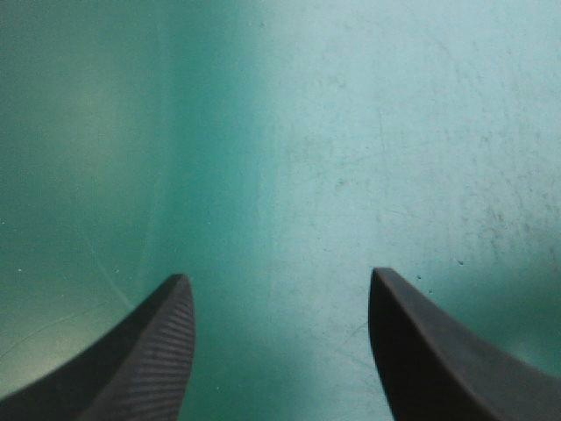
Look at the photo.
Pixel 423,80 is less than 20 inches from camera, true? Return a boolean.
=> true
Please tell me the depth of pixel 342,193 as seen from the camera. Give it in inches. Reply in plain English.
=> 11.8 inches or so.
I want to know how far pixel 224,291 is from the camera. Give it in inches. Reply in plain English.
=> That's 10.8 inches.
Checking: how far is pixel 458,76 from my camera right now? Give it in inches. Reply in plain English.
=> Its depth is about 13.2 inches.
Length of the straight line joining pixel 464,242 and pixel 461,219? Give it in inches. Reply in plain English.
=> 0.6 inches or so.
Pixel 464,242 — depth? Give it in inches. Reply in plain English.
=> The depth is 11.4 inches.
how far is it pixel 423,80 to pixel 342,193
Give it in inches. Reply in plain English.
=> They're about 4.5 inches apart.
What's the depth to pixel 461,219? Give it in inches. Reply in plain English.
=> 11.6 inches, roughly.
